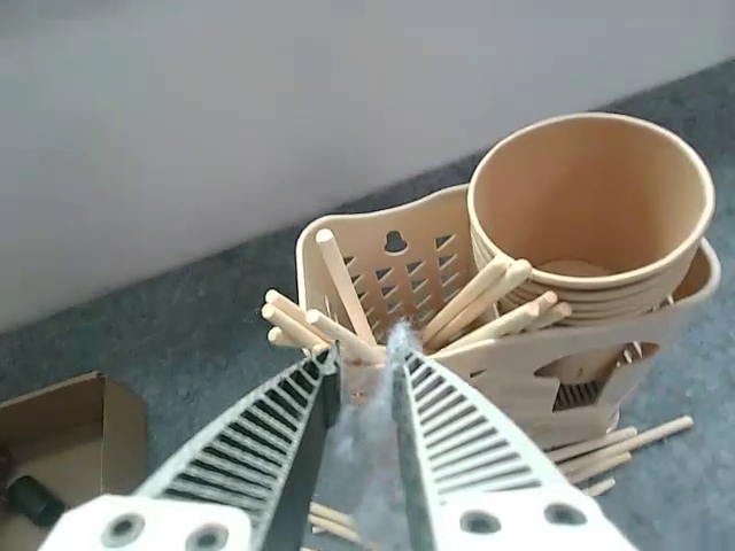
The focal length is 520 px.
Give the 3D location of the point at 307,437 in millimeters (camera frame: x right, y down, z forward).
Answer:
(-12, 33, 104)

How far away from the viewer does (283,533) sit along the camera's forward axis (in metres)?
0.086

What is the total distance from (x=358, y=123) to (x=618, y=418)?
0.268 meters

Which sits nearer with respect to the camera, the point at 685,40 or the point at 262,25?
the point at 262,25

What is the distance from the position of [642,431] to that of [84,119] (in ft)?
1.270

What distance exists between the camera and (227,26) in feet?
1.033

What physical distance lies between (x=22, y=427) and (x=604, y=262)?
37.4 cm

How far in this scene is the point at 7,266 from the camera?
39.6 cm

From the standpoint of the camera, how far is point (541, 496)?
0.078 metres

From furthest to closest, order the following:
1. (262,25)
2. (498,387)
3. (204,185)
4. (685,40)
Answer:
(685,40), (204,185), (262,25), (498,387)

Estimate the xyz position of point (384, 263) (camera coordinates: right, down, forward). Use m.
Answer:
(0.008, -0.006, 0.252)

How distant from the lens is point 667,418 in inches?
11.70

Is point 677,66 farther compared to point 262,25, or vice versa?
point 677,66

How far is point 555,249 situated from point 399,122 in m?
0.212

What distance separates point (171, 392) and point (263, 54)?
0.241m

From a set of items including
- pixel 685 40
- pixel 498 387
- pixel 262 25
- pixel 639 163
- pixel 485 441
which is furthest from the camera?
pixel 685 40

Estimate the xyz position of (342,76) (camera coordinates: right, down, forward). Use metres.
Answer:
(-0.018, -0.139, 0.363)

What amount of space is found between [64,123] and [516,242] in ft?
0.946

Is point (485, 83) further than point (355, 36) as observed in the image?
Yes

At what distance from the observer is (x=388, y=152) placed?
42.7cm

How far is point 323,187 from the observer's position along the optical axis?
0.434m

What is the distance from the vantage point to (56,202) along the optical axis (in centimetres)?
37.1

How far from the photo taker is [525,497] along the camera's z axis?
7.7 cm
